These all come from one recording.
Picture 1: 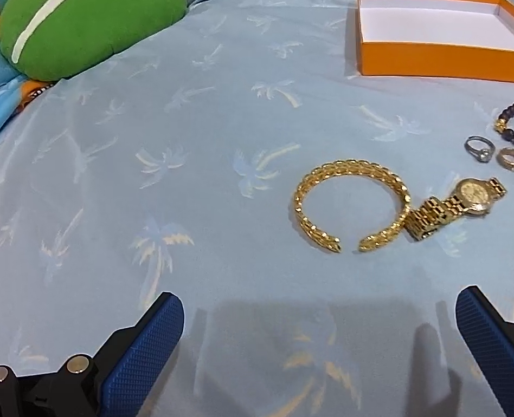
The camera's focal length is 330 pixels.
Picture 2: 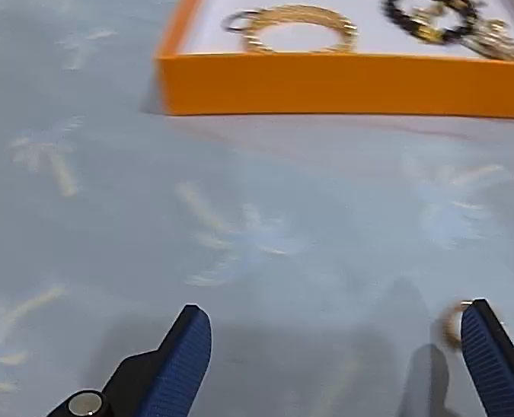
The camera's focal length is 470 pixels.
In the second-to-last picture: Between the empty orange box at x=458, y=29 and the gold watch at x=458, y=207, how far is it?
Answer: Roughly 27.8 centimetres.
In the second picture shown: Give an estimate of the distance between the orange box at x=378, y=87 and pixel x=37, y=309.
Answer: Looks like 15.8 centimetres.
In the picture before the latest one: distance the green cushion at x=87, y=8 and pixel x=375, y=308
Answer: About 56.8 centimetres.
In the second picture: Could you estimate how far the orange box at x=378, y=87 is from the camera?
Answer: 18.6 centimetres from the camera.
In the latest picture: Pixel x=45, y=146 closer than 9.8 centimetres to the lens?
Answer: no
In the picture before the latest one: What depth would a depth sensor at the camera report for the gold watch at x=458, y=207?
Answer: Around 14.5 centimetres.
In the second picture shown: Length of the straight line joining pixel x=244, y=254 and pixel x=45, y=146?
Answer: Close to 11.3 centimetres.
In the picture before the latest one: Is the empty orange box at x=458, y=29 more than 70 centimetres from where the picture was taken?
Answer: no
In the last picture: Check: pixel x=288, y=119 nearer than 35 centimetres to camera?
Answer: yes
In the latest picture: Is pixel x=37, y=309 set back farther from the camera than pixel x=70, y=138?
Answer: no
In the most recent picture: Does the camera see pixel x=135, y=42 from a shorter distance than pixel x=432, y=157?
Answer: no
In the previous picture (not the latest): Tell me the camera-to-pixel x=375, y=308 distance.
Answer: 12.9 centimetres.
